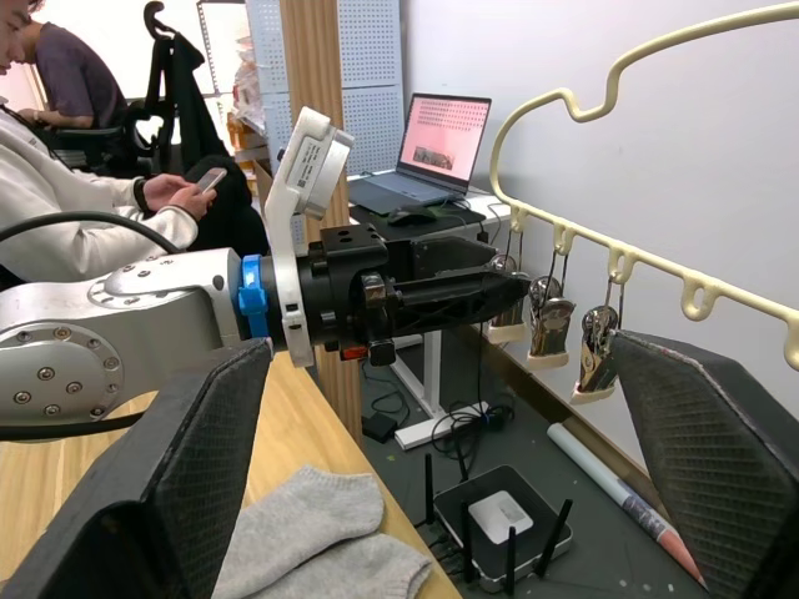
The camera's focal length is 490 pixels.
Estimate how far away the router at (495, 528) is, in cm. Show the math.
Real size ~ 30.3 cm
Endpoints: (426, 519), (570, 539)
Size in pixels = sqrt((570 - 426)**2 + (539 - 519)**2) = 145 px
Depth = focal length * real size / size in pixels = 490 * 30.3 / 145 = 102.4 cm
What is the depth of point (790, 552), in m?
0.060
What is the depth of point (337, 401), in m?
0.572
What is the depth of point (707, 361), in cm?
7.8
